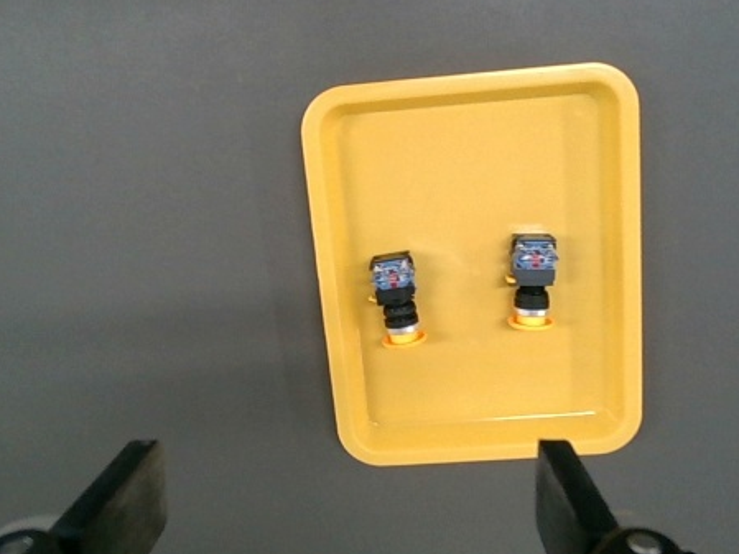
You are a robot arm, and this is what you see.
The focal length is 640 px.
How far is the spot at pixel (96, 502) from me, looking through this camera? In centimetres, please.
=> 12.6cm
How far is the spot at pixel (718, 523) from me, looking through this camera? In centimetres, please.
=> 60.1cm
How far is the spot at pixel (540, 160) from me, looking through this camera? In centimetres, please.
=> 51.9cm
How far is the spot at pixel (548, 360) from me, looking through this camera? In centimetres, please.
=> 56.7cm
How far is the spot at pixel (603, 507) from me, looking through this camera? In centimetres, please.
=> 12.1cm
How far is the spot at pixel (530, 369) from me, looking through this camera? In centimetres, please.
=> 57.1cm
